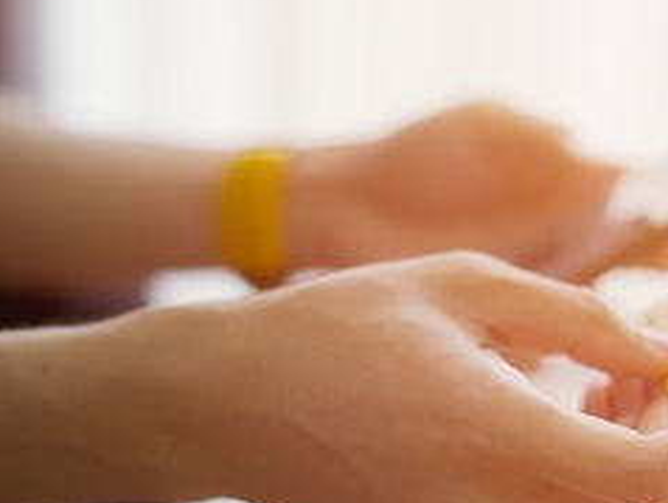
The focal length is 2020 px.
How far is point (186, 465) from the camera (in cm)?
53.3
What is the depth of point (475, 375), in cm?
49.4
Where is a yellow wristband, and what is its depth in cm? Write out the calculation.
Position in the image: (254, 214)
Edge pixels: (254, 150), (254, 282)
Span in the image = 282 - 150 = 132 px
Real span ≈ 4.7 cm
Depth = focal length × real span / span in the image = 2020 × 4.7 / 132 = 71.9 cm
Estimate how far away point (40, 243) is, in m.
0.723
